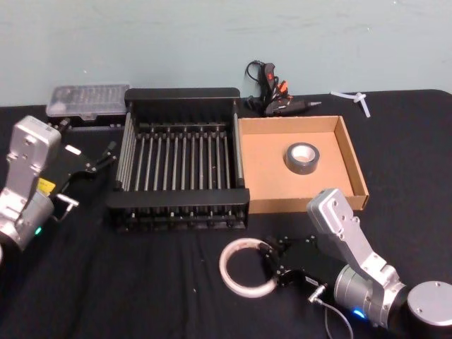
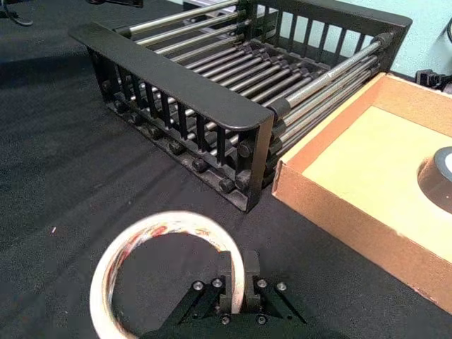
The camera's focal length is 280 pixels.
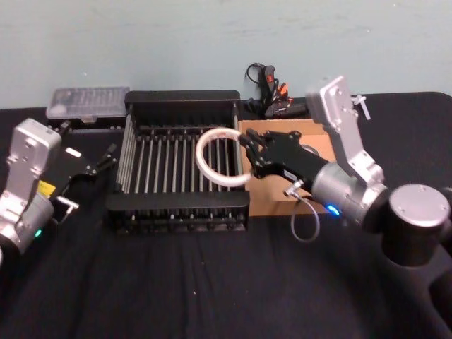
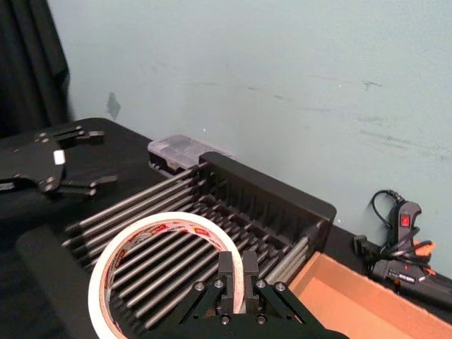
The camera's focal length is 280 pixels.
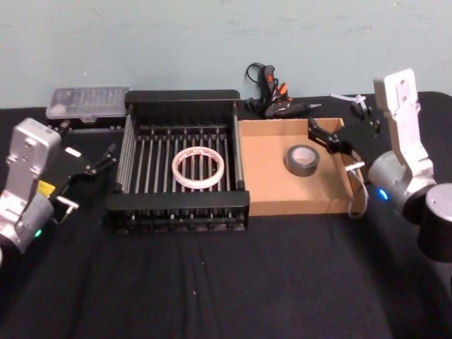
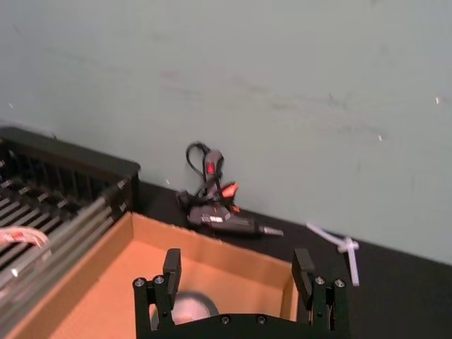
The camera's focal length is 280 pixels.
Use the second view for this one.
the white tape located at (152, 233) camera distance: 7.8 inches
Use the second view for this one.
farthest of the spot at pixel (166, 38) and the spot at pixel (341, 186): the spot at pixel (166, 38)
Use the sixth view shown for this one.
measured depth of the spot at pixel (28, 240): 11.9 inches
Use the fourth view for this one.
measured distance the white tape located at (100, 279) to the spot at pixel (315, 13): 14.5 inches
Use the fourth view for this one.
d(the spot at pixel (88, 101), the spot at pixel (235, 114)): 23.1 inches
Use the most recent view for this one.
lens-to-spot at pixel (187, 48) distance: 13.0 inches
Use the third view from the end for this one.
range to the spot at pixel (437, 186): 12.8 inches
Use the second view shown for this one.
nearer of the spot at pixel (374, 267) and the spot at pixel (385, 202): the spot at pixel (374, 267)
